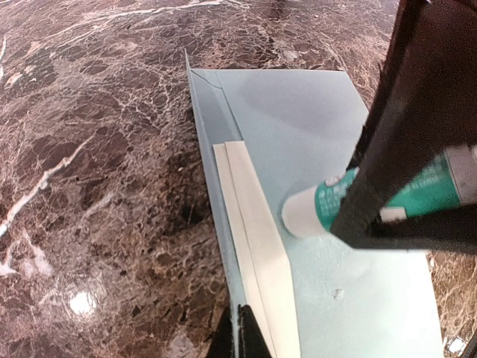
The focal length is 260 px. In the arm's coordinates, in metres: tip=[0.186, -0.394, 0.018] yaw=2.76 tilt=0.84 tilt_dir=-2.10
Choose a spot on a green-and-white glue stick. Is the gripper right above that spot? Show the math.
Green-and-white glue stick: pixel (446, 184)
Where the gripper would land: (236, 314)
Gap right in the image ≈ 0.050 m
Gap up in the image ≈ 0.032 m
Image right, in the arm's axes = (cos(yaw), sin(yaw)) = (cos(2.76), sin(2.76)) = (-0.928, 0.372)
Image up, in the arm's axes = (-sin(yaw), cos(yaw)) = (-0.372, -0.928)
Move = gap right × image right + gap up × image up = 0.050 × (-0.928, 0.372) + 0.032 × (-0.372, -0.928) = (-0.058, -0.011) m
Target = tip + move = (0.186, -0.394) + (-0.058, -0.011) = (0.128, -0.405) m
Distance to move = √((-0.058)² + (-0.011)²) = 0.059 m
Lined up (within 0.02 m)? 0.059 ≥ 0.02, so no
